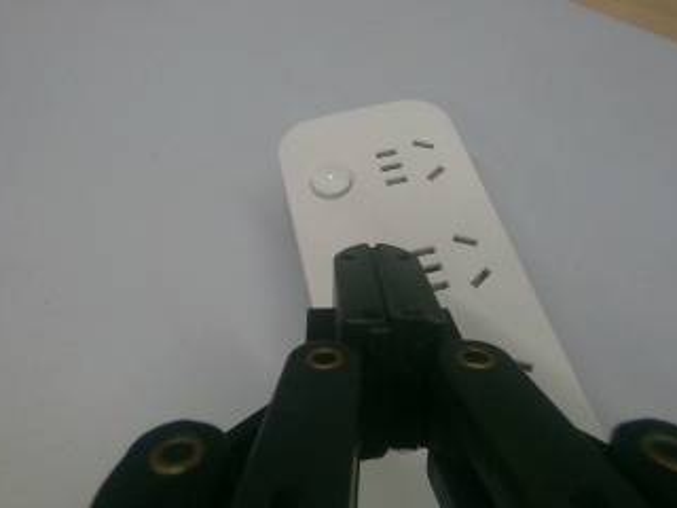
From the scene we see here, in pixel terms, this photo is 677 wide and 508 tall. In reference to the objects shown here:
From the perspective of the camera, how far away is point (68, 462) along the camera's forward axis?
0.150m

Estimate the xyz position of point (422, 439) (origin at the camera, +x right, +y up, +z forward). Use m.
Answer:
(0.014, -0.032, 0.079)

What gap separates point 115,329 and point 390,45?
0.193m

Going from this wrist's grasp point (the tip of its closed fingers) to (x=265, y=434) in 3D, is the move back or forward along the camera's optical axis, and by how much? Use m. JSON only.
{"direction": "back", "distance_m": 0.057}

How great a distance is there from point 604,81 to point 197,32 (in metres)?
0.214

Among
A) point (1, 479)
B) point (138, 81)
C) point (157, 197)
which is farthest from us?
point (138, 81)

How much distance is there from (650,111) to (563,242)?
89 millimetres

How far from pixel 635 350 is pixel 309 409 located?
150 millimetres

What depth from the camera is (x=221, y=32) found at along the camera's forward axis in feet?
0.832

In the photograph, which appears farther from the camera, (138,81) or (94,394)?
(138,81)

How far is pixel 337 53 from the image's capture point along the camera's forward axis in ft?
0.795

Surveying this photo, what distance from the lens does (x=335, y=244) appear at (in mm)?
151

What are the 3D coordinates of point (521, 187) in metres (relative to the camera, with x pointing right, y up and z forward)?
(0.078, 0.028, 0.198)

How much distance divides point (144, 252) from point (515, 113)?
0.178 meters

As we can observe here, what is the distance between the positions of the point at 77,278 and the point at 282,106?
0.398 ft

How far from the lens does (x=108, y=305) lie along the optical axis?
177mm

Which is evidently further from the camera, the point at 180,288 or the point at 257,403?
the point at 180,288

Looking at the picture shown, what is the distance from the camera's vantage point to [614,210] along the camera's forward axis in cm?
19.1

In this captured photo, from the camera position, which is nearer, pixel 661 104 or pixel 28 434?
pixel 28 434

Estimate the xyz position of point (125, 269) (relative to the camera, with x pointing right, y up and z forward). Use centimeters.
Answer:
(-8.7, -0.6, 18.4)

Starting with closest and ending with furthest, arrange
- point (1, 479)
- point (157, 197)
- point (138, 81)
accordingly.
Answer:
point (1, 479) < point (157, 197) < point (138, 81)

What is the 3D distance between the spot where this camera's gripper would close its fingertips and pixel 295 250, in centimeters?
7.8

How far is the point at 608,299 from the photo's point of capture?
173 millimetres

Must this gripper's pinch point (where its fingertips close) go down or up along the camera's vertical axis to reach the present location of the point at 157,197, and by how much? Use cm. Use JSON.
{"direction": "up", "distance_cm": 3.1}

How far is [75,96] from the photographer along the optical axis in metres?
0.233

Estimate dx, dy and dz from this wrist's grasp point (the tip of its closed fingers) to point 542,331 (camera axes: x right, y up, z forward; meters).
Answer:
(0.054, -0.016, 0.022)

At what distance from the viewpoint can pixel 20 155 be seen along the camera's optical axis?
8.46 inches
